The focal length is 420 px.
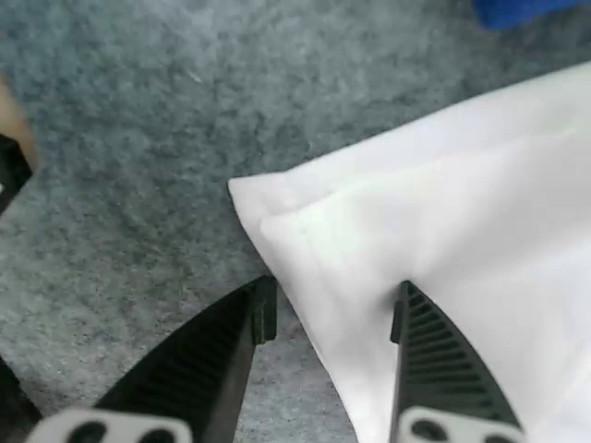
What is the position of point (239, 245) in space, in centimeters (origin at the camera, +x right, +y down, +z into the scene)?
(-1.8, 0.7, 11.8)

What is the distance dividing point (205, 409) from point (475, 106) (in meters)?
0.084

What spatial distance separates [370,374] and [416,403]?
6.8 centimetres

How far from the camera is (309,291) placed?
0.408 feet

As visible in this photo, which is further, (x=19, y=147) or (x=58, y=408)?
(x=58, y=408)

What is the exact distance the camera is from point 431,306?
10.7 centimetres

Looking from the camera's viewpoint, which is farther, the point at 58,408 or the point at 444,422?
the point at 58,408

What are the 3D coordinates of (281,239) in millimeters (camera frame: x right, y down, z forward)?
(-6, 5, 114)

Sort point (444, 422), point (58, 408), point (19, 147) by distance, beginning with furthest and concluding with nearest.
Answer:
point (58, 408), point (19, 147), point (444, 422)

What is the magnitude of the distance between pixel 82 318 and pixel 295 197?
0.090m

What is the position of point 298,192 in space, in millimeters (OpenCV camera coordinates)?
(-1, -8, 106)

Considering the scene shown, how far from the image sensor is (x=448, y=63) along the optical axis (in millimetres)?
86

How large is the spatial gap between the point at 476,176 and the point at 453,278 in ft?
0.106

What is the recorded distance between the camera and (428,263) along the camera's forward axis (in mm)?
115

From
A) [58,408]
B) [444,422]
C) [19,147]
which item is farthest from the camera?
[58,408]

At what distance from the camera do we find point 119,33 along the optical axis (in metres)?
0.087

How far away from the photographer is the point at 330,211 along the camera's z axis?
0.356 ft

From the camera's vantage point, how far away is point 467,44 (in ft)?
0.273

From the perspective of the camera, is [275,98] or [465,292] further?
[465,292]

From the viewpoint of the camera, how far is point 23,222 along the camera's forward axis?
0.385 ft

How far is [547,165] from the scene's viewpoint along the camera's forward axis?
96 mm

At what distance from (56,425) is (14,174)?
0.230 ft

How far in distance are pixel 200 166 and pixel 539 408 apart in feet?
0.469
